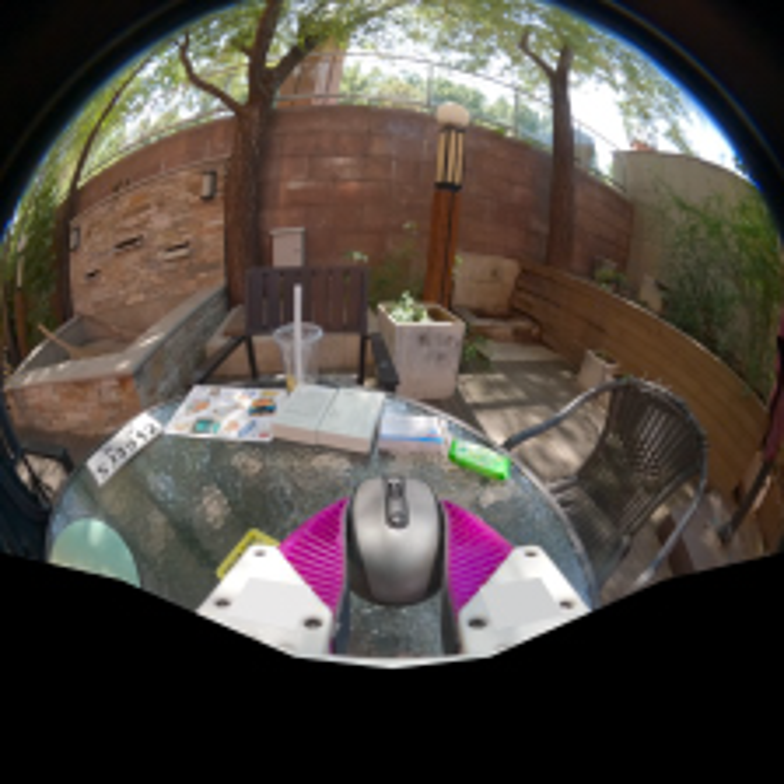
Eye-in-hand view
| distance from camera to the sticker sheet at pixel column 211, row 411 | 477 mm |
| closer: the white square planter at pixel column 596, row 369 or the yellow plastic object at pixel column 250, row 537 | the yellow plastic object |
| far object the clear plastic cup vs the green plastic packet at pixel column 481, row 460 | the clear plastic cup |
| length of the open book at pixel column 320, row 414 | 148 mm |
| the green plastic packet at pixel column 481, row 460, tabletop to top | 16 mm |
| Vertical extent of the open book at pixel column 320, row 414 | 27 mm |
